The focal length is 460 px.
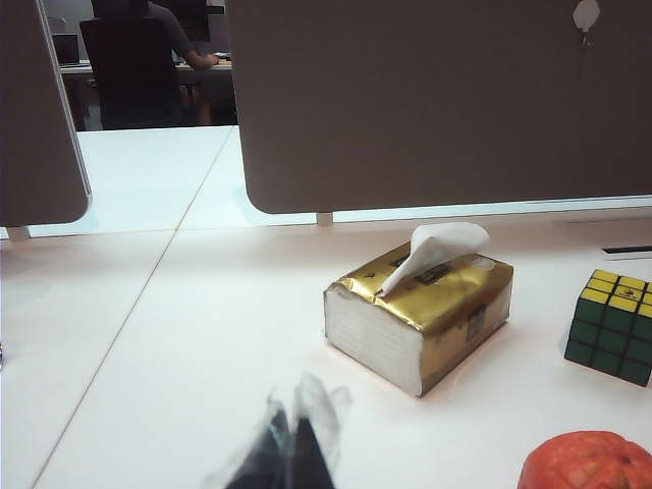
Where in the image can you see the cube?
[613, 326]

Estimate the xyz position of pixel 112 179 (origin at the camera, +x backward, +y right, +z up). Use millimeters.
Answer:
(-854, -408, 121)

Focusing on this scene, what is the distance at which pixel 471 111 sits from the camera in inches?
22.65

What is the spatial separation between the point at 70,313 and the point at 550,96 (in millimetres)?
594

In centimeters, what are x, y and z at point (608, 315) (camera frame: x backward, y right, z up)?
(-33.9, 20.0, -5.1)

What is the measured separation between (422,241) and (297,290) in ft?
0.556

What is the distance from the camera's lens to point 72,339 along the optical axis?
0.413 metres

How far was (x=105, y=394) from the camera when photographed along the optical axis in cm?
34.9

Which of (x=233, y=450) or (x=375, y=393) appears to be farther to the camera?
(x=375, y=393)

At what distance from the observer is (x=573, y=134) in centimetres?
60.0

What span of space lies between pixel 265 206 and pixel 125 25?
2.400 metres

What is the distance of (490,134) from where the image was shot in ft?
1.939

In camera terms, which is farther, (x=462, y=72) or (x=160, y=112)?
(x=160, y=112)

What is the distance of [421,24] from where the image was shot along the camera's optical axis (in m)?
0.527

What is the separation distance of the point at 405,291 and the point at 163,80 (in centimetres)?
272.7

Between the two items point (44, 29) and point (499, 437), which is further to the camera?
point (44, 29)

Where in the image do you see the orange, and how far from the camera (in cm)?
[590, 462], 20.3 cm

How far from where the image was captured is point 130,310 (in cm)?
45.3

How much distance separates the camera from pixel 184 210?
699 millimetres
